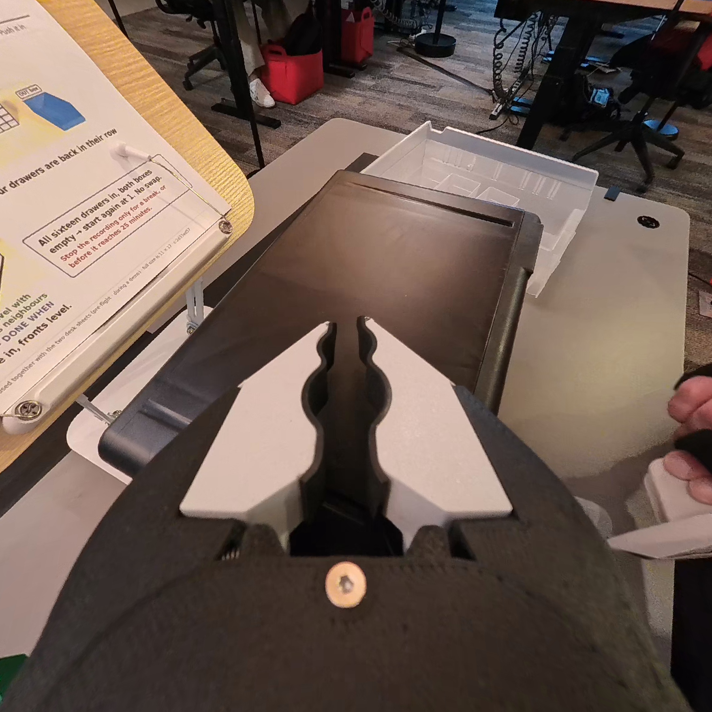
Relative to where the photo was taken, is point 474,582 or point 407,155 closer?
point 474,582

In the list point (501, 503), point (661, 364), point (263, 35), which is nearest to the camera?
point (501, 503)

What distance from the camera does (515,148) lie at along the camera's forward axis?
519mm

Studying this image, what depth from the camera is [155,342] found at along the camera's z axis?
42.0cm

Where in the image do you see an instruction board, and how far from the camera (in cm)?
(64, 222), 22.1 cm

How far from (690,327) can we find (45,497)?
196.0cm

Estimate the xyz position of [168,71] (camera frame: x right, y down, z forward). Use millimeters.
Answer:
(-1555, -2362, 2693)

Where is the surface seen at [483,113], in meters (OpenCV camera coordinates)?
(0.921, -1.750, 2.394)

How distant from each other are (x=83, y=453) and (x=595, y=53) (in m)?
4.880

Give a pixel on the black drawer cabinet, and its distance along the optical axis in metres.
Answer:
(380,255), 0.211 metres

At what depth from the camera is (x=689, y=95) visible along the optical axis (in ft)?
5.159

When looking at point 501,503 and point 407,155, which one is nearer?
point 501,503

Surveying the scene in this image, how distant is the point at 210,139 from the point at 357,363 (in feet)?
0.935

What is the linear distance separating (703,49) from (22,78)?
7.875 ft

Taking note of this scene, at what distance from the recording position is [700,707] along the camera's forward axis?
256mm

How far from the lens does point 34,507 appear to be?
315 millimetres

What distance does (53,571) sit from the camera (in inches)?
11.33

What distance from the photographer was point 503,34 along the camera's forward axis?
318.2 centimetres

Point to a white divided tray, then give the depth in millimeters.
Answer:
[506, 175], 547 millimeters

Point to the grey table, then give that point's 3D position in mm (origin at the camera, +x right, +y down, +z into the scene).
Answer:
(611,348), at (336, -9, 437)

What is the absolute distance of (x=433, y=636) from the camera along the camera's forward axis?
44mm
